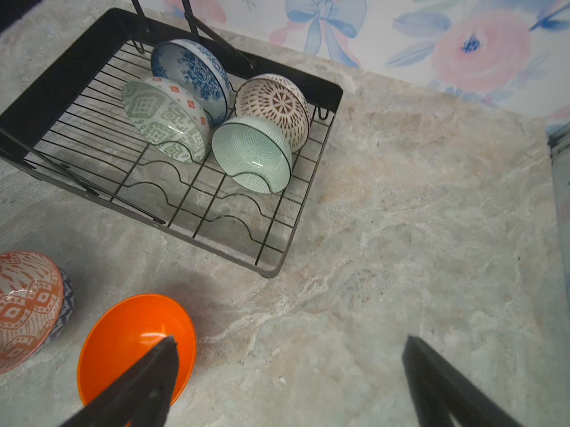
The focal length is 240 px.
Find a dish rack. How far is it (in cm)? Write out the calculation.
Pixel: (66, 135)
Edge pixels: (52, 64), (314, 177)
Size in pixels = √((314 − 52)² + (177 − 64)²) = 285 px
Real size ≈ 41.6 cm
Distance from the camera = focal length × real size / size in pixels = 240 × 41.6 / 285 = 35.0 cm
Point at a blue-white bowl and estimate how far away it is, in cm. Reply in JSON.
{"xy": [182, 61], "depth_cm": 36.2}
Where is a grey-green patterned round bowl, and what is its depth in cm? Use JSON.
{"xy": [251, 150], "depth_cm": 33.9}
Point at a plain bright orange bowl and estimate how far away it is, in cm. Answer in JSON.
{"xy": [149, 317], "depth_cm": 27.7}
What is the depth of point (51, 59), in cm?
43.8
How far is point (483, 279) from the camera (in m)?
0.35
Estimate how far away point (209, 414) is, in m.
0.28
